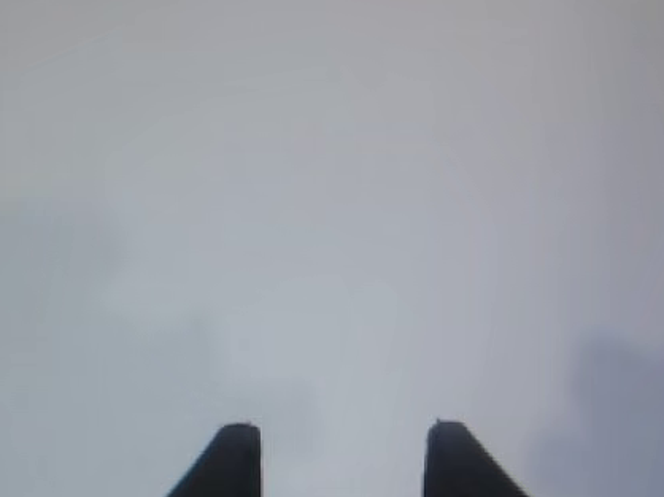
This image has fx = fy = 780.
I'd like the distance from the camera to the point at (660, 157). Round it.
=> 32 cm
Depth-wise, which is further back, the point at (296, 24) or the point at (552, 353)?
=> The point at (296, 24)
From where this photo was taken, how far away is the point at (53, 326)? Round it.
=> 34 cm
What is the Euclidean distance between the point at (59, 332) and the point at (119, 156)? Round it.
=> 9 cm
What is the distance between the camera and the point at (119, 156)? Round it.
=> 36 cm
